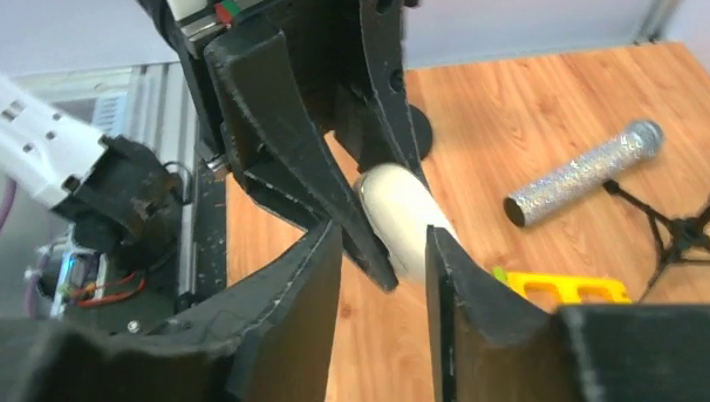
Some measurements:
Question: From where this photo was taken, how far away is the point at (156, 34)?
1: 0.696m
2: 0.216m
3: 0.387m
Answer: 1

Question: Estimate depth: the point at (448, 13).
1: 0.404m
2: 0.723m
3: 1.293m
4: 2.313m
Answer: 2

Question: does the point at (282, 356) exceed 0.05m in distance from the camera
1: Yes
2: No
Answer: 1

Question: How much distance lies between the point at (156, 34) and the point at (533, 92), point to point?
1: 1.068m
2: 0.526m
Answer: 2

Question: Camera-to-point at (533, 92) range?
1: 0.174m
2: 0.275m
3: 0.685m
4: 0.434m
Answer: 3

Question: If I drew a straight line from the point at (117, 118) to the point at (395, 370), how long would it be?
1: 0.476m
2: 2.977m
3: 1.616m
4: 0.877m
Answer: 1

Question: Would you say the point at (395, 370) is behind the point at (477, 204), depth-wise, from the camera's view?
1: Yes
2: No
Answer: 2

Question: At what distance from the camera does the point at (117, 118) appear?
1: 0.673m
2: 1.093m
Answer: 1

